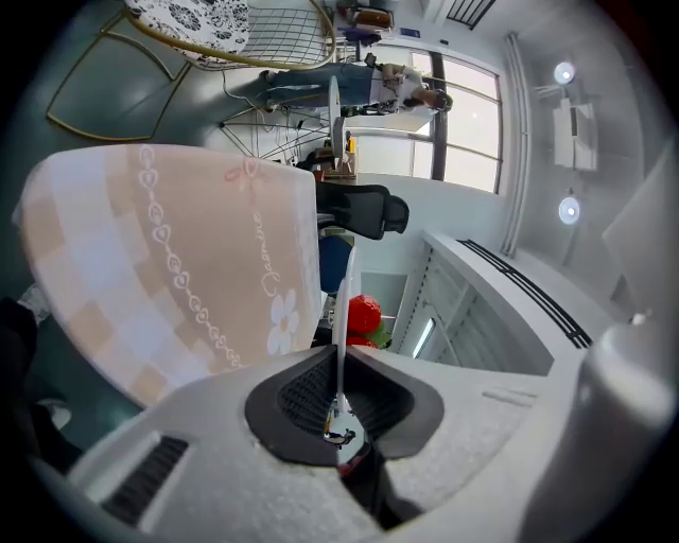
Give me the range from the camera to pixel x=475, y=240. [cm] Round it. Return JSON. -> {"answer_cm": 347}
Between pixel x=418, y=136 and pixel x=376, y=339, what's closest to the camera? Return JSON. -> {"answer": "pixel x=376, y=339"}
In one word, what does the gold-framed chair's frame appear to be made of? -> Metal
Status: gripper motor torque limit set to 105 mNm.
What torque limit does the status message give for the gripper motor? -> The gripper motor's torque limit is 105 mNm.
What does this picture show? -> A sideways fisheye view from a gripper shows a bright room with a table covered by a beige checked cloth, chairs, and a person standing near the windows.
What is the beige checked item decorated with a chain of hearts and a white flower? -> It is a tablecloth.
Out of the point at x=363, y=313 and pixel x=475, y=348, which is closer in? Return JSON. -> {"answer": "point at x=363, y=313"}
